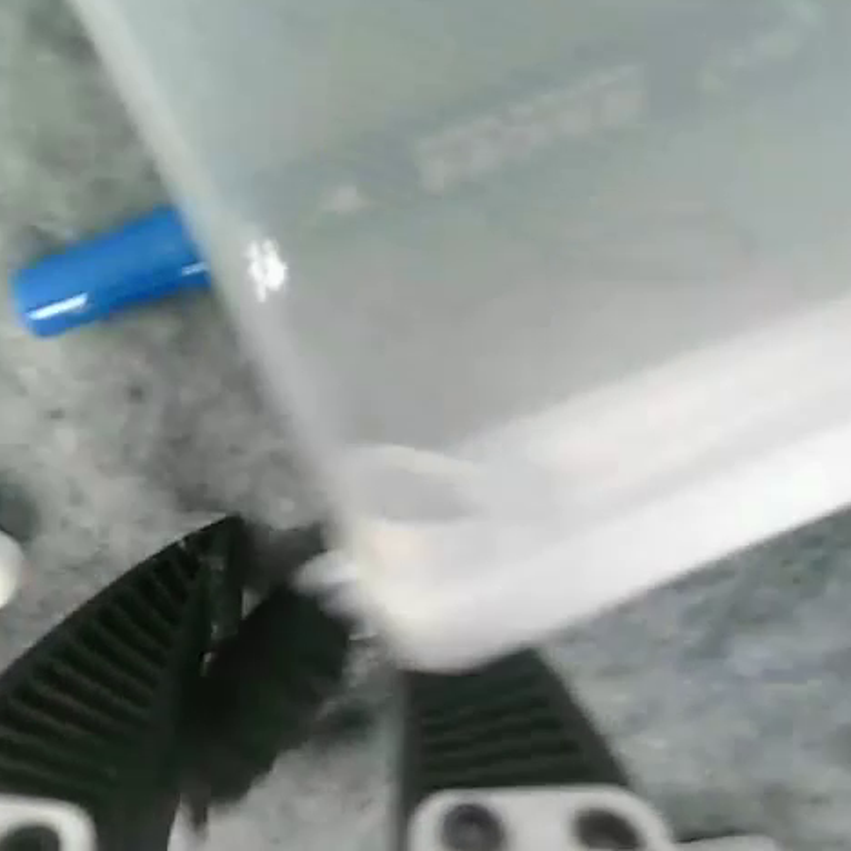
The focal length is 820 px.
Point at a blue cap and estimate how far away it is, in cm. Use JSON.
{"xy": [110, 268], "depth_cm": 11.1}
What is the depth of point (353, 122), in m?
0.109
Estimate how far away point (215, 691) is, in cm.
11.9
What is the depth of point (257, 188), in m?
0.113
